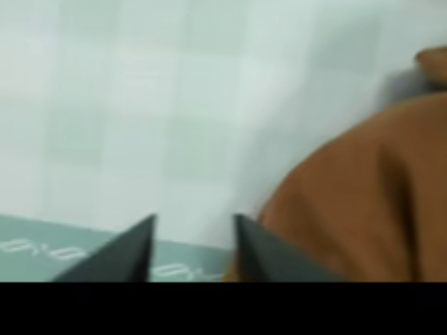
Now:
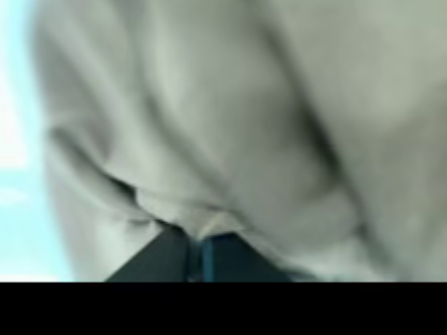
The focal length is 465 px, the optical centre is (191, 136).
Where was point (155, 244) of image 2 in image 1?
on the gripper
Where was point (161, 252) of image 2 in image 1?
on the gripper
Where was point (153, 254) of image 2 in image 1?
on the gripper
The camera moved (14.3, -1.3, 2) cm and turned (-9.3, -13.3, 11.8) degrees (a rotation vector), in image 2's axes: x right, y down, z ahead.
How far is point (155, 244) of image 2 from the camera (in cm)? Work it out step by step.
Match in image 1: it moves with the camera, so can't triangulate
Depth by eye ≈ 15.8 cm
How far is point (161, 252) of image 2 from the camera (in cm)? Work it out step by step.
Match in image 1: it moves with the camera, so can't triangulate
Depth by eye ≈ 15.1 cm
